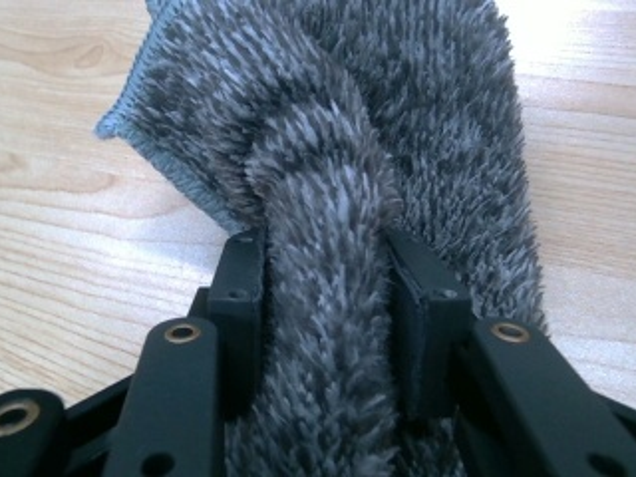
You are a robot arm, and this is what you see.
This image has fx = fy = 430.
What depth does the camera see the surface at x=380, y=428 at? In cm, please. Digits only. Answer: 7.1
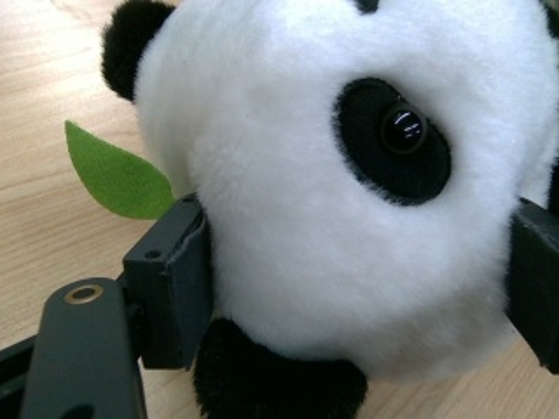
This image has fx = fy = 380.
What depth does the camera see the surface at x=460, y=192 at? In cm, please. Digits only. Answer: 7.8
